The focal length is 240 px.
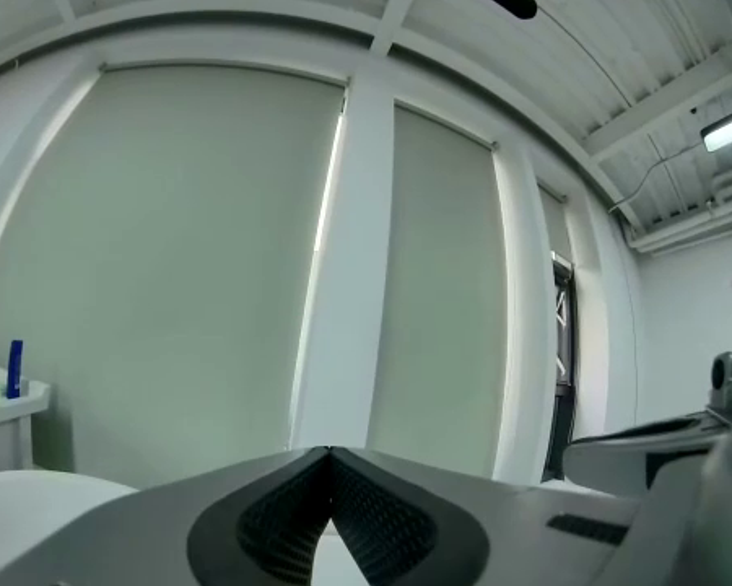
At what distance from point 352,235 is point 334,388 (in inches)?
19.63

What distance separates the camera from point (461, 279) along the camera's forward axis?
1.136 m

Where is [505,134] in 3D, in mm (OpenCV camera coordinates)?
(926, -1050, 1435)

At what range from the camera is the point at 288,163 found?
966 millimetres

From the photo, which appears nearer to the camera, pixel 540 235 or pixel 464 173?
pixel 540 235

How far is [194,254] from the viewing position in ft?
2.425

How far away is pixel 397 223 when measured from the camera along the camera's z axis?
42.55 inches

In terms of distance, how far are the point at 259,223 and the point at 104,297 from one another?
63.0cm

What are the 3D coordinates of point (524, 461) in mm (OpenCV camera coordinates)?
(736, 712, 865)

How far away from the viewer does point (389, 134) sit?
1048 millimetres

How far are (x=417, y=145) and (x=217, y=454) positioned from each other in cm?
167.3

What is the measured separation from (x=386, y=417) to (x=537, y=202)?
4.575 feet

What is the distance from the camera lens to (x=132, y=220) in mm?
677

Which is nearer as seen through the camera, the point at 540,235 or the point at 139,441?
the point at 139,441

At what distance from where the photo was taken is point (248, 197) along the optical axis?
2.834ft

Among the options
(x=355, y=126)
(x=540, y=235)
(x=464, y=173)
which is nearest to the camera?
(x=355, y=126)

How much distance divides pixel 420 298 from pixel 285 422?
0.708 metres

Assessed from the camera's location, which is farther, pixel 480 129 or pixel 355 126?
pixel 480 129

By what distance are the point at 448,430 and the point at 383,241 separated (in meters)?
0.806

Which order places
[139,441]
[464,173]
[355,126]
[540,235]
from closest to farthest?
[139,441] < [355,126] < [540,235] < [464,173]

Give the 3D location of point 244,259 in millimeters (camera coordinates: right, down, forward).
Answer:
(-421, -127, 802)

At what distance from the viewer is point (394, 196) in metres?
1.117

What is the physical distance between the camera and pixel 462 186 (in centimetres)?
131.5
